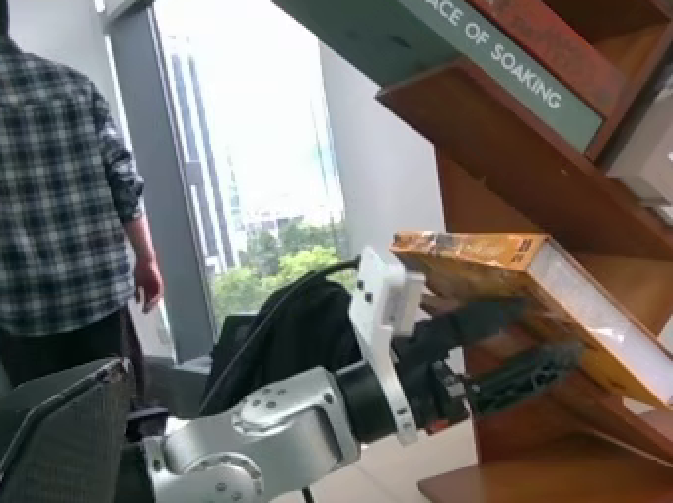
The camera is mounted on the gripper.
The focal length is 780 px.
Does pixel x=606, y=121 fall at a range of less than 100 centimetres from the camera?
Yes

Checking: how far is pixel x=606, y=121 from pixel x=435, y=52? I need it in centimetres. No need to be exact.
~12 centimetres

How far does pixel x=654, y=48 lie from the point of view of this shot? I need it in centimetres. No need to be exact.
~51 centimetres

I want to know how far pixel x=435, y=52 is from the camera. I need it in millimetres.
~489 millimetres

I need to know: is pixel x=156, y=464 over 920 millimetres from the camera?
No

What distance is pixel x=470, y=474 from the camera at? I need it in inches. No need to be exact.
~25 inches

